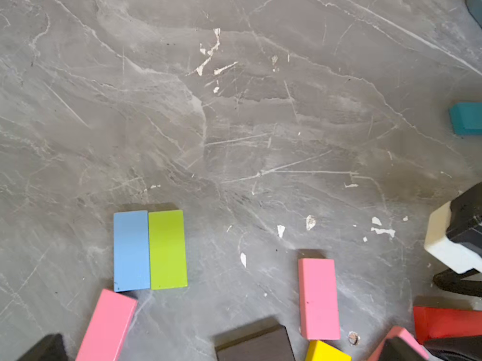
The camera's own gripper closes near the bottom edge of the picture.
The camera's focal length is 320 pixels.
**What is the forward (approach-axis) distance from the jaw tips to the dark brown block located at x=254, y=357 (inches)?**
4.0

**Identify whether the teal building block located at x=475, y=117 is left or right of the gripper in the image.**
right

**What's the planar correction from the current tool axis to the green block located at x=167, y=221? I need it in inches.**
left 1.6; down 2.9

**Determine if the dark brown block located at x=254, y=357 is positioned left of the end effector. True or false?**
False.

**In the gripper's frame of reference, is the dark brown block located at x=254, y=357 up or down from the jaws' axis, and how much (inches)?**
down 5.9

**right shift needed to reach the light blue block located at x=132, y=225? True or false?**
False.

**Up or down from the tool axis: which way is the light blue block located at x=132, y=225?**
down

